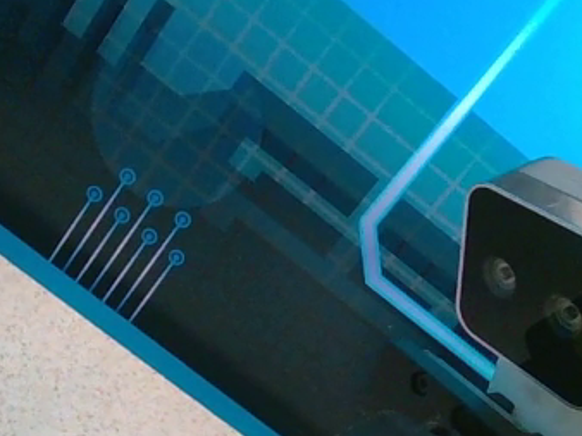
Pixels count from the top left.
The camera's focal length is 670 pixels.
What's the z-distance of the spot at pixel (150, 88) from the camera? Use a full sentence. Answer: The camera is separated from the spot at pixel (150, 88) by 71.6 centimetres.
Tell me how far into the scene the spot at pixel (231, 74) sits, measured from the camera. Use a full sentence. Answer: Relative to the camera, the spot at pixel (231, 74) sits at a depth of 69.9 centimetres.
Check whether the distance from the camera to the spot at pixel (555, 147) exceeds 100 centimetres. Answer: no
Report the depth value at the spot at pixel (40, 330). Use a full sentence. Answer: From where the picture was taken, the spot at pixel (40, 330) is about 64.7 centimetres away.
